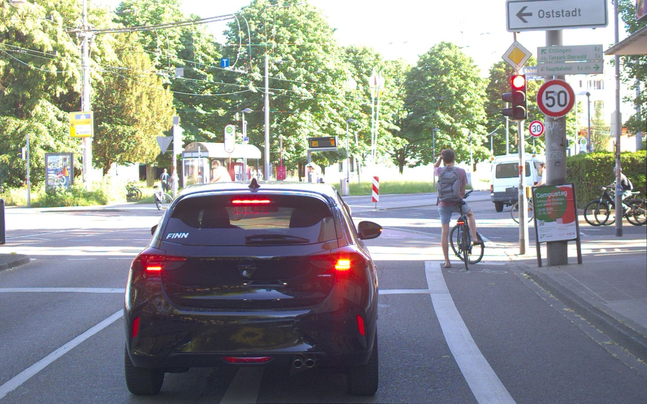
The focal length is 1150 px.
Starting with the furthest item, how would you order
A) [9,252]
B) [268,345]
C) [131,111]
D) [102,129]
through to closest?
[131,111] → [102,129] → [9,252] → [268,345]

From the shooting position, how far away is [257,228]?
7676 mm

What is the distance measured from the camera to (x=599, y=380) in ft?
28.1

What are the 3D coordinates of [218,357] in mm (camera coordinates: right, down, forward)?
(-640, 987, 7188)

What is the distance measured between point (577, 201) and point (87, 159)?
34456 millimetres

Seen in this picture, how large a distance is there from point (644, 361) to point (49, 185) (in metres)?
55.2

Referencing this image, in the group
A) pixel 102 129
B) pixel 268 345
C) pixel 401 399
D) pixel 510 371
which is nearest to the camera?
pixel 268 345

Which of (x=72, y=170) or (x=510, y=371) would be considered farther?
(x=72, y=170)

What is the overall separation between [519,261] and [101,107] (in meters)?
38.9

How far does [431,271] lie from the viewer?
17610mm

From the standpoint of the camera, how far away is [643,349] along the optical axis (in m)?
9.52

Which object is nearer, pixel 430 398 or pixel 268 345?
pixel 268 345

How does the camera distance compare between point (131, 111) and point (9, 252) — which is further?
point (131, 111)

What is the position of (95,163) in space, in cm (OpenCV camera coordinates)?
(-1101, -169, 5617)

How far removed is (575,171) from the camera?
38457 mm

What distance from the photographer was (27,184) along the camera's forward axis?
203 ft

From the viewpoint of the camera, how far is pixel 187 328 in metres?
7.28

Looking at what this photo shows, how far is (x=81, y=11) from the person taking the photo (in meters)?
60.6

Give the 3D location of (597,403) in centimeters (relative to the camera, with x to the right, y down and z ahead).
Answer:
(184, 136, 770)

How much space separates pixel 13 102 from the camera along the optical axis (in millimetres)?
61097

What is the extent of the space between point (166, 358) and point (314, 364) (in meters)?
0.94

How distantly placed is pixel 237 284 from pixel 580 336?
15.0ft

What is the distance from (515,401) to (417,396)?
0.67 metres
